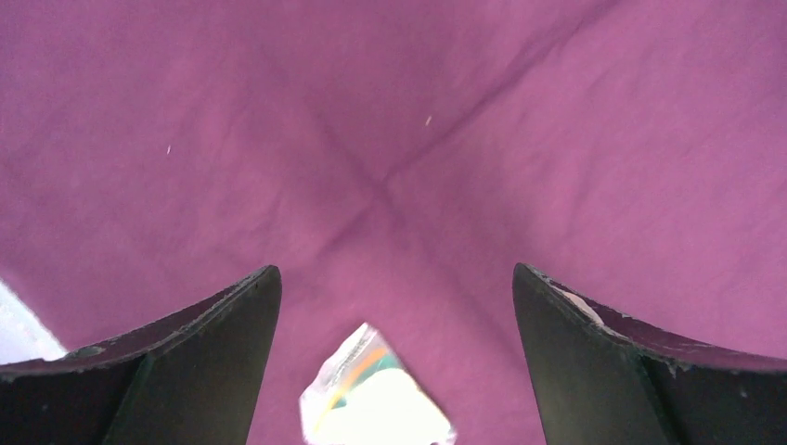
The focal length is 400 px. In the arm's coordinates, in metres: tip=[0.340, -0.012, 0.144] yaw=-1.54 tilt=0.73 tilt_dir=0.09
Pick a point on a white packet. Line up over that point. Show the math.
White packet: pixel (367, 407)
Where the gripper would land: (406, 220)
Offset right in the image ≈ -0.030 m
Offset up in the image ≈ -0.142 m
Image right, in the arm's axes = (cos(yaw), sin(yaw)) = (cos(-1.54), sin(-1.54)) = (0.031, -1.000)
Image up, in the arm's axes = (-sin(yaw), cos(yaw)) = (1.000, 0.031)
Move = offset right × image right + offset up × image up = -0.030 × (0.031, -1.000) + (-0.142) × (1.000, 0.031) = (-0.143, 0.026) m
Target = tip + move = (0.340, -0.012) + (-0.143, 0.026) = (0.197, 0.014) m
Length of the move = √((-0.143)² + 0.026²) = 0.145 m
Already lined up (within 0.02 m)? 0.145 ≥ 0.02, so no
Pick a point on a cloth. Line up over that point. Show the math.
Cloth: pixel (389, 147)
Where the gripper would land: (406, 220)
Offset right in the image ≈ -0.011 m
Offset up in the image ≈ 0.049 m
Image right, in the arm's axes = (cos(yaw), sin(yaw)) = (cos(-1.54), sin(-1.54)) = (0.031, -1.000)
Image up, in the arm's axes = (-sin(yaw), cos(yaw)) = (1.000, 0.031)
Move = offset right × image right + offset up × image up = -0.011 × (0.031, -1.000) + 0.049 × (1.000, 0.031) = (0.049, 0.013) m
Target = tip + move = (0.340, -0.012) + (0.049, 0.013) = (0.389, 0.001) m
Length of the move = √(0.049² + 0.013²) = 0.051 m
Already lined up (within 0.02 m)? 0.051 ≥ 0.02, so no
